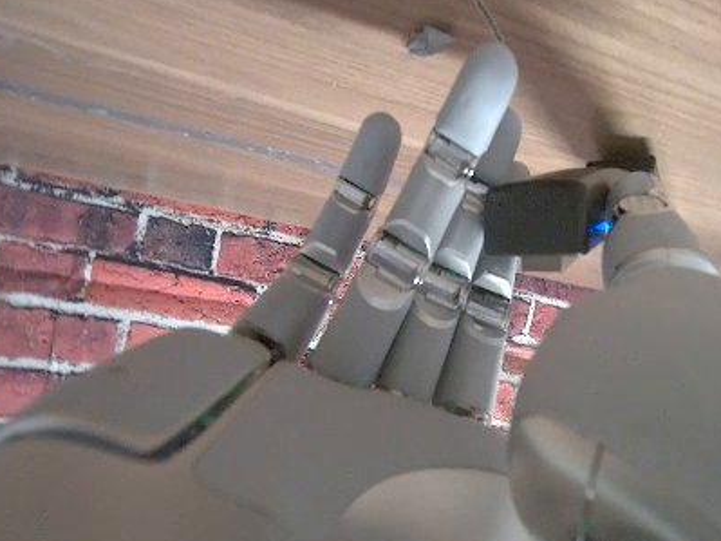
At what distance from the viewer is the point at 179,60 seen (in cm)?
24.3

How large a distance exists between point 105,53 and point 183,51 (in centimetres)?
5.0

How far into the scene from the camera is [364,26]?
6.98 inches

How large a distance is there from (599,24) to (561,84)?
36 mm

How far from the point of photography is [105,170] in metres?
0.505

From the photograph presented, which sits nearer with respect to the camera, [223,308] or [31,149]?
[31,149]

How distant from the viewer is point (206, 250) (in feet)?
1.954

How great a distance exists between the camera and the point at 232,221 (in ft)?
1.958

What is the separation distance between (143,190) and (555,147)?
50.2 centimetres

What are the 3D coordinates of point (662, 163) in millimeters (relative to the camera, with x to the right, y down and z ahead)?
(181, -60, 213)

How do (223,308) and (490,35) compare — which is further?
(223,308)

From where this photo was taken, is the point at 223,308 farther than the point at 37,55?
Yes

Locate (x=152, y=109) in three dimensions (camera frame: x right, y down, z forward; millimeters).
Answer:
(-133, -98, 315)

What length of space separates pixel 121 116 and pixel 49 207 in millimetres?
320

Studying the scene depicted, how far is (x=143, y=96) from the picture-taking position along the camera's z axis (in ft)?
0.979

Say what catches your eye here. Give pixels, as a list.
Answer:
- dark block (544,218)

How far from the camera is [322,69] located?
215mm

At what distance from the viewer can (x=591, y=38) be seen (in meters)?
0.145
